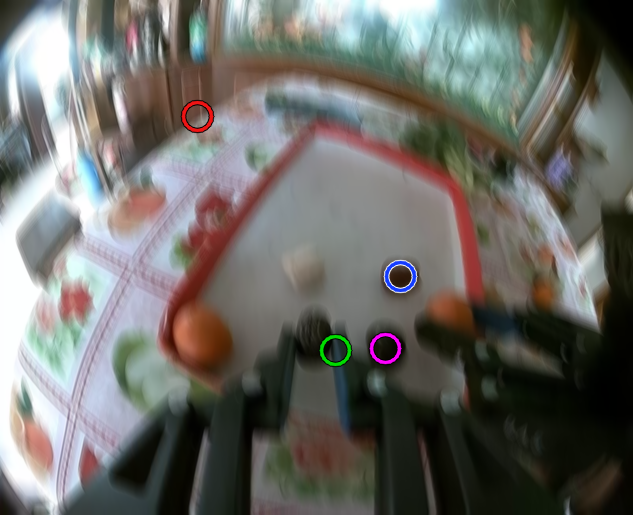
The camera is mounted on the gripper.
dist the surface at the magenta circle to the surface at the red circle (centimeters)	147.8
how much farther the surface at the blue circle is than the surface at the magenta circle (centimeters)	3.7
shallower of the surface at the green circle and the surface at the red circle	surface at the green circle
